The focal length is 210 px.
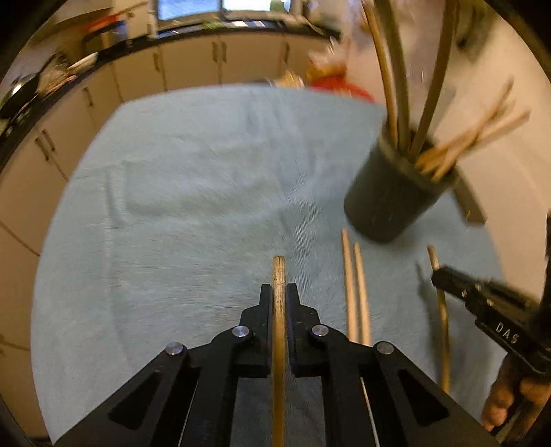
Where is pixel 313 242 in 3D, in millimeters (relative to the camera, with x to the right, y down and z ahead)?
(34, 6, 185)

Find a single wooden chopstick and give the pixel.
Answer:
(278, 309)

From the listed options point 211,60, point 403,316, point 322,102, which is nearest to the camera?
point 403,316

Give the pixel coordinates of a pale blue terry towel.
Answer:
(193,213)

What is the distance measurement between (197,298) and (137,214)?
0.107 metres

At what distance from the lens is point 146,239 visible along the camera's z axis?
166 millimetres

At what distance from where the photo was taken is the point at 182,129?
24.8cm

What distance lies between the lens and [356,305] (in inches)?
6.33

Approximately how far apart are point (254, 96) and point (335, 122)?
15.0 cm

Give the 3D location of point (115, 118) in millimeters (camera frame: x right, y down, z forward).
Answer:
(-302, -223, 265)

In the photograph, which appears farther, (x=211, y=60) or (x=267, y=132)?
(x=211, y=60)

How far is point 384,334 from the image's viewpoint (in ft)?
0.490

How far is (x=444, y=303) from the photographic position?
141 millimetres

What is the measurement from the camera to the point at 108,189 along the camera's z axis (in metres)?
0.187

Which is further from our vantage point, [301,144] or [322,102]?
[322,102]

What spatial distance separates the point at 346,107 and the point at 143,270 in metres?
0.421

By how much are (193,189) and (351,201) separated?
0.511 ft

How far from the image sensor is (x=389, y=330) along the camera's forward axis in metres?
0.151

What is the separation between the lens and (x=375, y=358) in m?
0.062
